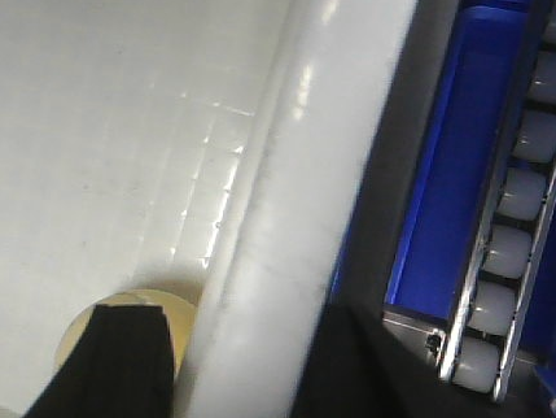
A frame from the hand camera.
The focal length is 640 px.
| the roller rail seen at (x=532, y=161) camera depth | 38.6 centimetres |
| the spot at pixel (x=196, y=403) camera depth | 9.0 centimetres |
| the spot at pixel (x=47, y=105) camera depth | 33.6 centimetres |
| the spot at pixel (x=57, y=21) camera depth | 33.2 centimetres |
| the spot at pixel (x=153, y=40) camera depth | 32.6 centimetres |
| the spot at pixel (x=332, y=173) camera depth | 9.2 centimetres |
